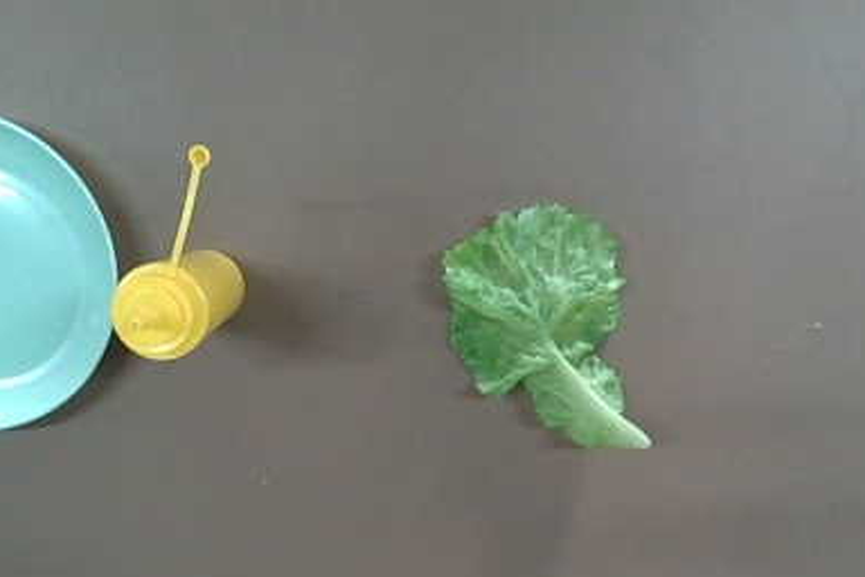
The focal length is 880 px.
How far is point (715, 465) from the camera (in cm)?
59.3
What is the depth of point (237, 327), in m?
0.571
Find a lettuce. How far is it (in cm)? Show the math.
Pixel: (534, 278)
Edge pixels: (522, 212), (556, 426)
Size in pixels = √((556 − 522)² + (426 − 212)²) = 217 px
Physical size ≈ 13.8 cm
Distance = focal length × physical size / size in pixels = 880 × 13.8 / 217 = 56.0 cm
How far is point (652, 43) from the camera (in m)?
0.530
